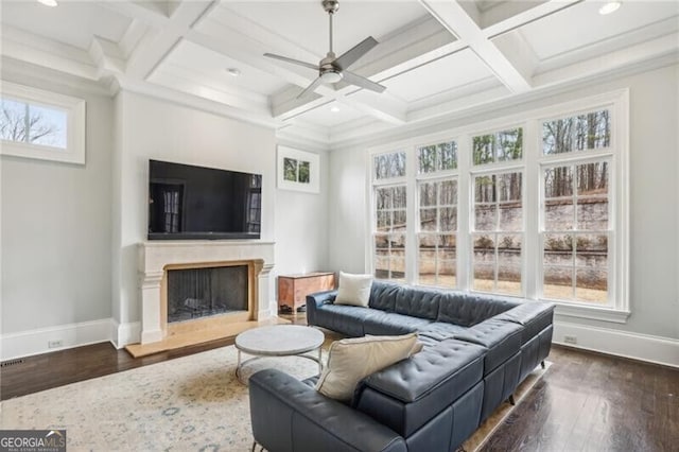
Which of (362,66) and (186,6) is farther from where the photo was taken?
(362,66)

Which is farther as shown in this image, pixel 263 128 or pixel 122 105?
pixel 263 128

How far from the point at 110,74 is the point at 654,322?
649cm

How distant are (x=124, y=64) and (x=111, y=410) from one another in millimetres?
3547

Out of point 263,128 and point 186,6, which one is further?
point 263,128

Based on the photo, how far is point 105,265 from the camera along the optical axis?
432 cm

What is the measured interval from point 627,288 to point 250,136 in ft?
17.1

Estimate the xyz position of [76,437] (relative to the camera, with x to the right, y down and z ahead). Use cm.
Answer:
(-175, 141, 226)

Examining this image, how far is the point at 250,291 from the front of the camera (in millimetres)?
5250

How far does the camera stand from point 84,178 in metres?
4.16

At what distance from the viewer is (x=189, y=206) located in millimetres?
4496

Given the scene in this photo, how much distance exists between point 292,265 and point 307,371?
3007 millimetres

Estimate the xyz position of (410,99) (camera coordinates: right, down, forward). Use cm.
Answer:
(105, -188, 504)

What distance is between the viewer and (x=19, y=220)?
12.2 ft

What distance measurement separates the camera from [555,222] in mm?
4258

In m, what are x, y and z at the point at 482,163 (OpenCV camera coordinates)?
(2.05, -0.89, 4.88)

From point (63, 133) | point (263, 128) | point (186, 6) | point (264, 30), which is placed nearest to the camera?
point (186, 6)

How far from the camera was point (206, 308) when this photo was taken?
16.2ft

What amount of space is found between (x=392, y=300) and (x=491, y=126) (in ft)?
9.15

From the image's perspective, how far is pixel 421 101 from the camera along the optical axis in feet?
16.6

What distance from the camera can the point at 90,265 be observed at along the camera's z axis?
4211mm

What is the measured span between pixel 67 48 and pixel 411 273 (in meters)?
5.37

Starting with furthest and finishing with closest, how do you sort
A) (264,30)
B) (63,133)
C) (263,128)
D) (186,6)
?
(263,128), (63,133), (264,30), (186,6)
